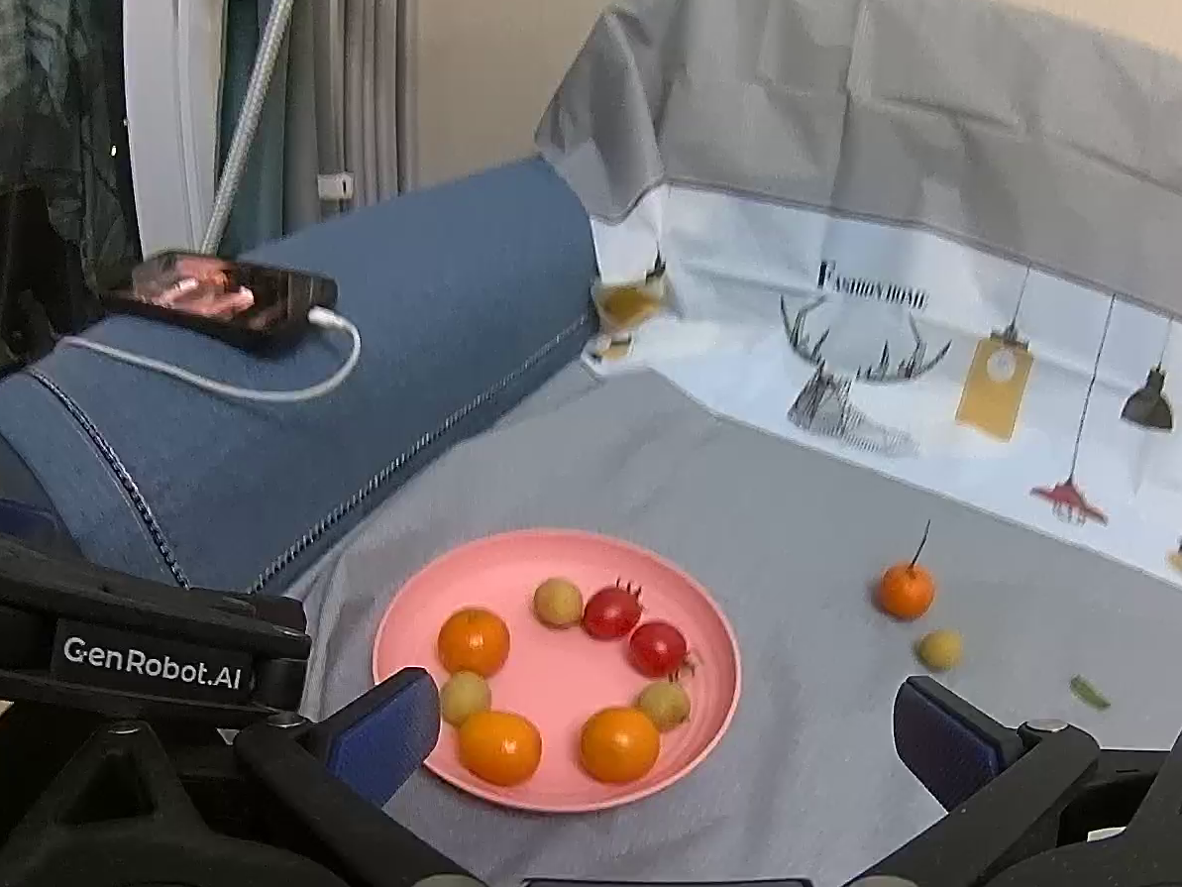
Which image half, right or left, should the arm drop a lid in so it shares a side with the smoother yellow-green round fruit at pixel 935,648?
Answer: right
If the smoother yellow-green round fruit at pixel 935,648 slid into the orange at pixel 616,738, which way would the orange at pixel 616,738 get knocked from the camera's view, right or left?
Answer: left
